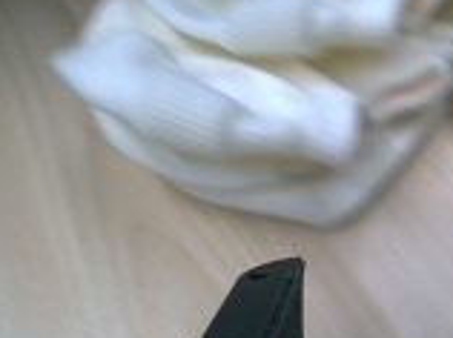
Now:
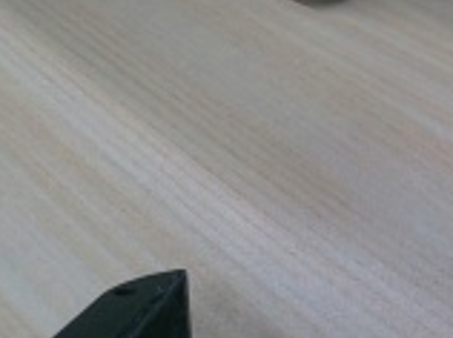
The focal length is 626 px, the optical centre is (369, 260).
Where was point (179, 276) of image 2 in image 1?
on the gripper
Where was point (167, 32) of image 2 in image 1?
out of view
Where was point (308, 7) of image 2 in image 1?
out of view
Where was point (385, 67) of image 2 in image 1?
out of view
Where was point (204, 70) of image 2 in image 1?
out of view
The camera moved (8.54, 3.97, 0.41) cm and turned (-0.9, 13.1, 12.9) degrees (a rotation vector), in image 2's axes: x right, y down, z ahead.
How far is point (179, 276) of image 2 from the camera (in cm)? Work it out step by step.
Match in image 1: it moves with the camera, so can't triangulate
Depth ≈ 8.5 cm
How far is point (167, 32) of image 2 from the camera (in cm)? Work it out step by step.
Match in image 1: out of view, so can't triangulate
Depth ≈ 14.6 cm
